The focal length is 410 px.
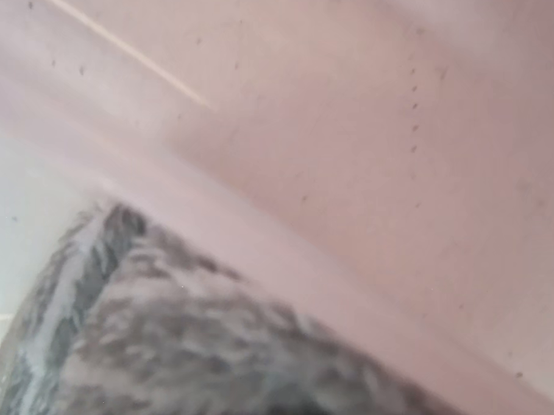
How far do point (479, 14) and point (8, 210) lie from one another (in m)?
0.128

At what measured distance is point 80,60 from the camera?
9.9 centimetres

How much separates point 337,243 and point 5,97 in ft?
0.302

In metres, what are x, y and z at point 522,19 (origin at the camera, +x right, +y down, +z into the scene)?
(0.060, -0.043, 0.118)

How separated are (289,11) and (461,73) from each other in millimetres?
47

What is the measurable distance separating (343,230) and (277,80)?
4.0 cm

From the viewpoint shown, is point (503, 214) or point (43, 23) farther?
point (503, 214)

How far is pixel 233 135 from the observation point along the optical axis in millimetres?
107

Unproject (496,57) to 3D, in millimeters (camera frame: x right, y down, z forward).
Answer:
(54, -35, 117)

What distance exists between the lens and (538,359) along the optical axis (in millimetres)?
127

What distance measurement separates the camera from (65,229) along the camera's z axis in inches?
3.94

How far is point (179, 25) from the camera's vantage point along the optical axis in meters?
0.103

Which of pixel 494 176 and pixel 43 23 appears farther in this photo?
pixel 494 176

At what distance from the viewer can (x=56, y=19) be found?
0.320 ft

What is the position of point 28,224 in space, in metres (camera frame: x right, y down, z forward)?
(-0.065, 0.004, 0.099)

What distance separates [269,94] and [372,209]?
3.9 cm

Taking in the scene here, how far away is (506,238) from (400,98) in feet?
0.155

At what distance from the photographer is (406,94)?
11.4 cm

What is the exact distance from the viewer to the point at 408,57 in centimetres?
11.3

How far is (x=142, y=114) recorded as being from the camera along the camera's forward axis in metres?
0.102

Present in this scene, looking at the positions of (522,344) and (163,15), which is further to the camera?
(522,344)
